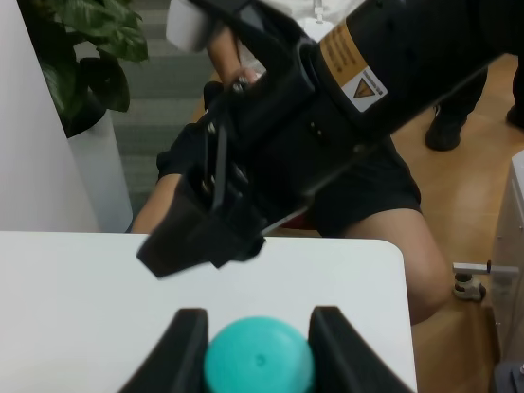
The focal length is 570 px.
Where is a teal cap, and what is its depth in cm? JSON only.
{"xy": [259, 361], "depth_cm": 10.5}
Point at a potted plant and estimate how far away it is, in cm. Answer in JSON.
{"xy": [66, 11], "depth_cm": 126.5}
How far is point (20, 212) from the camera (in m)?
0.959
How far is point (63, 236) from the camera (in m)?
0.706
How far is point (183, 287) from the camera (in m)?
0.606
